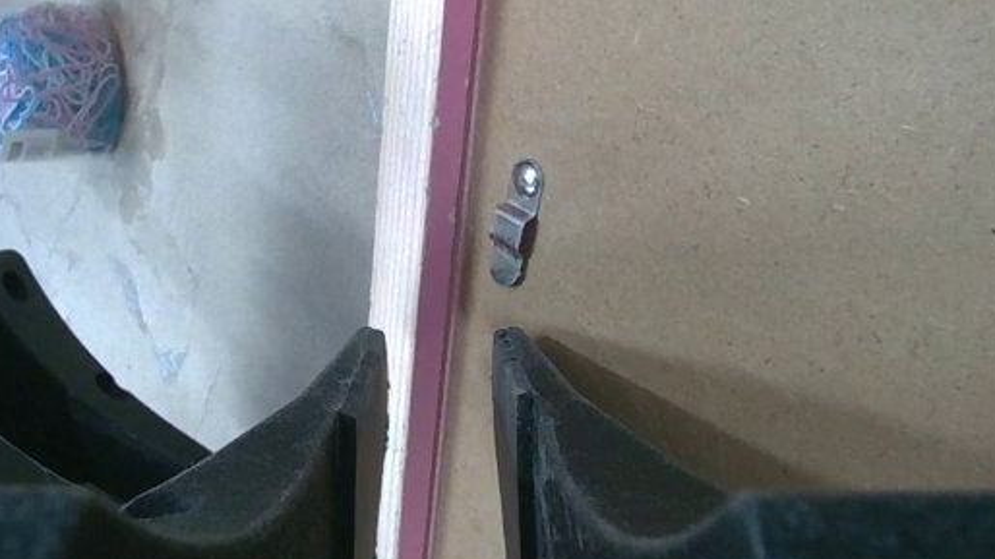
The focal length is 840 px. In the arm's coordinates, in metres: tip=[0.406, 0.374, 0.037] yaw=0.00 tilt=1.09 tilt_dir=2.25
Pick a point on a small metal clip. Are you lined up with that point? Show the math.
Small metal clip: pixel (515, 211)
Spot straight below the gripper: (489, 335)
Offset right in the image ≈ 0.008 m
Offset up in the image ≈ 0.024 m
Image right, in the arm's axes = (cos(yaw), sin(yaw)) = (cos(0.00), sin(0.00)) = (1.000, 0.000)
Image up, in the arm's axes = (-sin(yaw), cos(yaw)) = (0.000, 1.000)
Move = offset right × image right + offset up × image up = 0.008 × (1.000, 0.000) + 0.024 × (0.000, 1.000) = (0.008, 0.024) m
Target = tip + move = (0.406, 0.374) + (0.008, 0.024) = (0.414, 0.398) m
Length of the move = √(0.008² + 0.024²) = 0.025 m
Lined up (within 0.02 m)? 0.025 ≥ 0.02, so no
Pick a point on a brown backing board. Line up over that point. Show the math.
Brown backing board: pixel (870, 82)
Spot straight below the gripper: (489, 335)
Offset right in the image ≈ 0.067 m
Offset up in the image ≈ 0.043 m
Image right, in the arm's axes = (cos(yaw), sin(yaw)) = (cos(0.00), sin(0.00)) = (1.000, 0.000)
Image up, in the arm's axes = (-sin(yaw), cos(yaw)) = (0.000, 1.000)
Move = offset right × image right + offset up × image up = 0.067 × (1.000, 0.000) + 0.043 × (0.000, 1.000) = (0.067, 0.043) m
Target = tip + move = (0.406, 0.374) + (0.067, 0.043) = (0.473, 0.417) m
Length of the move = √(0.067² + 0.043²) = 0.080 m
Lined up to begin with (within 0.02 m)? 0.080 ≥ 0.02, so no
